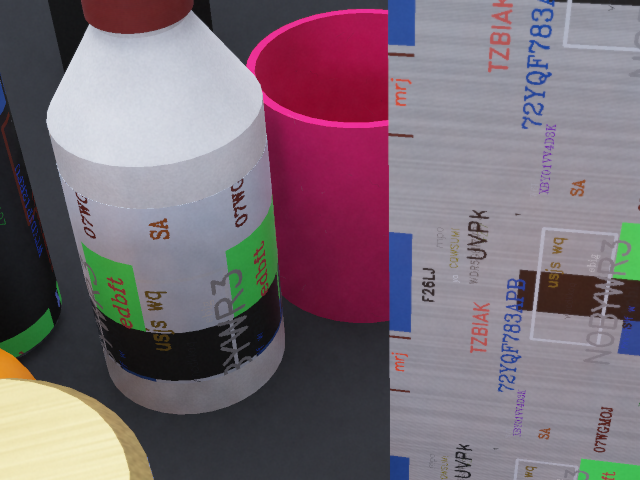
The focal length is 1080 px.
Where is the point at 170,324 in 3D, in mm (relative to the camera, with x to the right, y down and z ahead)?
(-46, 26, 330)

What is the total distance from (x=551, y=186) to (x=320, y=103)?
0.224 meters

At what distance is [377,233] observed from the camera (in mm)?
359

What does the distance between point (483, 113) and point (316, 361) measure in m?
0.200

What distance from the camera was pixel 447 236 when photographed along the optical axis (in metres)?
0.204

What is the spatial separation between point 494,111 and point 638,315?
54 mm

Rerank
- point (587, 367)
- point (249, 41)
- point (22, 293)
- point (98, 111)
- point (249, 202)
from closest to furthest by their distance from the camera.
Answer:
point (587, 367), point (98, 111), point (249, 202), point (22, 293), point (249, 41)

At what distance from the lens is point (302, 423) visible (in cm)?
35.1

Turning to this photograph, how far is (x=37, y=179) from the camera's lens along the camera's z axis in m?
0.461

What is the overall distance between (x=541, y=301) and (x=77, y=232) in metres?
0.163

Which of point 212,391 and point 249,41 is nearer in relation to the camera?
point 212,391

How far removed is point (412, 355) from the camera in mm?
227

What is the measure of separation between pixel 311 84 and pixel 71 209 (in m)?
0.119

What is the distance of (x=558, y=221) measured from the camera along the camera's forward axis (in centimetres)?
19.7

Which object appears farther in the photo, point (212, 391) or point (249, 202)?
point (212, 391)

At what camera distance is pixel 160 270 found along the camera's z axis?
12.43 inches

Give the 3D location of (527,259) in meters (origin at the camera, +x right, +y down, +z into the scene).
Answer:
(0.039, 0.004, 0.204)

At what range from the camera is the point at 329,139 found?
0.336 m

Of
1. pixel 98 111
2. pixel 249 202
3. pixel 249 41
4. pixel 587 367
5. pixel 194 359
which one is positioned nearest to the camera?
pixel 587 367

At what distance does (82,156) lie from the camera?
0.971 ft

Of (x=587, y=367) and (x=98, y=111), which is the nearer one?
(x=587, y=367)

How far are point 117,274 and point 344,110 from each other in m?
0.131

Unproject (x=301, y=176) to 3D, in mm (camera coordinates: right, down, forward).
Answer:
(-6, -21, 351)
